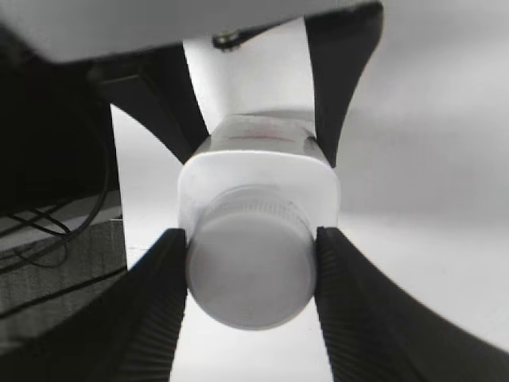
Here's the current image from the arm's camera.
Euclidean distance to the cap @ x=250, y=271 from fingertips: 1.1 cm
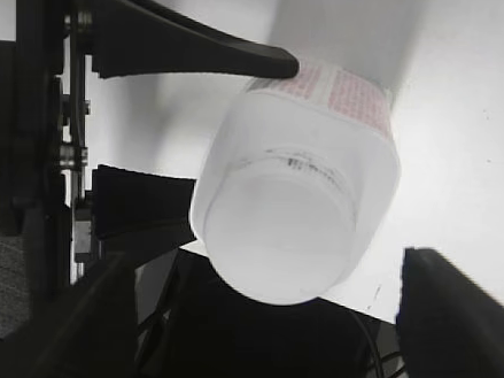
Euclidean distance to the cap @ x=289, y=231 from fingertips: 2.3 cm
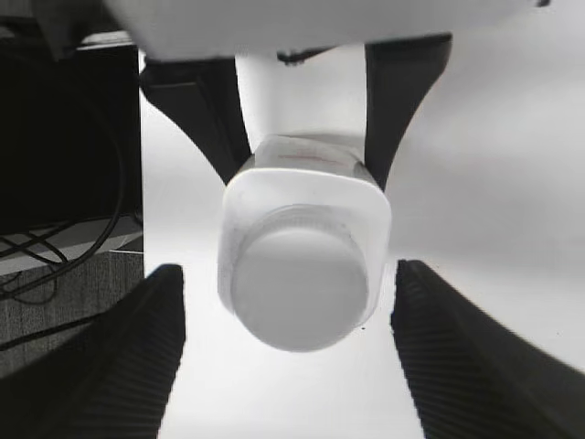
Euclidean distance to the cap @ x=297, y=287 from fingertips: 0.3 cm
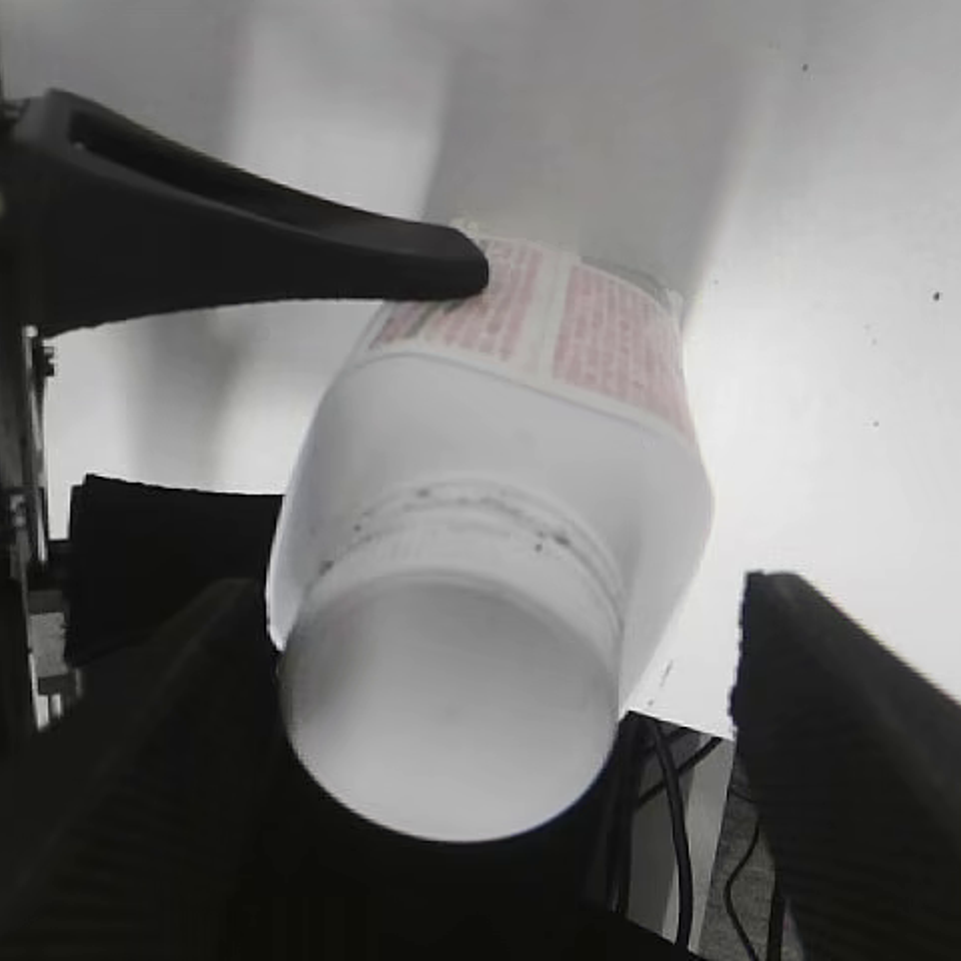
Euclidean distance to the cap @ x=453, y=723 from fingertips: 1.3 cm
